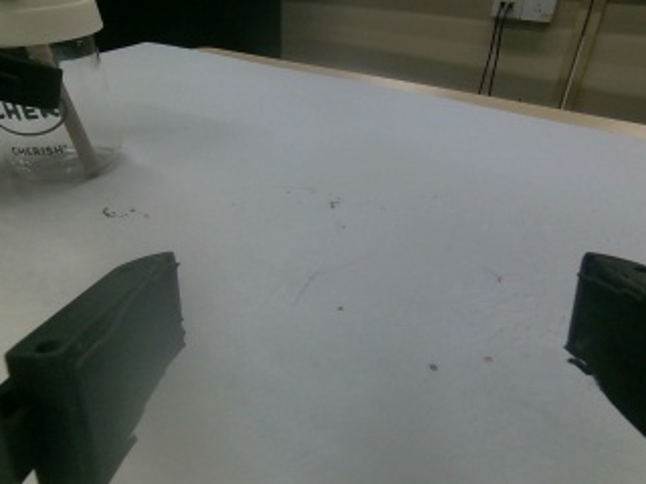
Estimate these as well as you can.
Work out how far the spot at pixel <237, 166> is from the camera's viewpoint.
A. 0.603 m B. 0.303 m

B

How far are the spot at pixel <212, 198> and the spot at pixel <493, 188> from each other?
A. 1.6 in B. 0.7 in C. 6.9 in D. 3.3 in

C

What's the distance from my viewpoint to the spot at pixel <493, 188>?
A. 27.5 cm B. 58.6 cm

A

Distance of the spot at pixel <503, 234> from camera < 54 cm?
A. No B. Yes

B

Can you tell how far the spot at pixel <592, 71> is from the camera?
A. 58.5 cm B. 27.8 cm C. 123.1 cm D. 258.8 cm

C

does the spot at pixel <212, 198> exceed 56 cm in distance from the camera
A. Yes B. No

B

